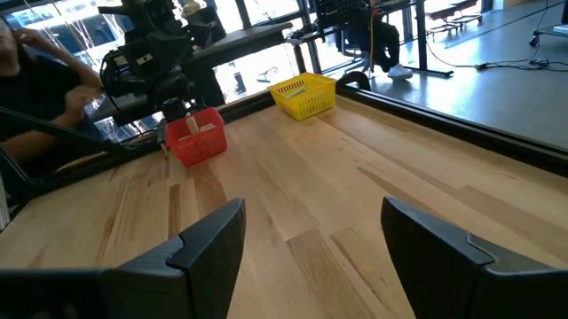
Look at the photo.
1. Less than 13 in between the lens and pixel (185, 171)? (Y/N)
N
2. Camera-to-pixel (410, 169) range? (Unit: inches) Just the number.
14.5
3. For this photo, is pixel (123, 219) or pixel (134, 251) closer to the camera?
pixel (134, 251)
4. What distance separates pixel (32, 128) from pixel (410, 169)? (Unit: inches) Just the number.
28.9
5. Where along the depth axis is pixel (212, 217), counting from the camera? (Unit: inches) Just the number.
3.4
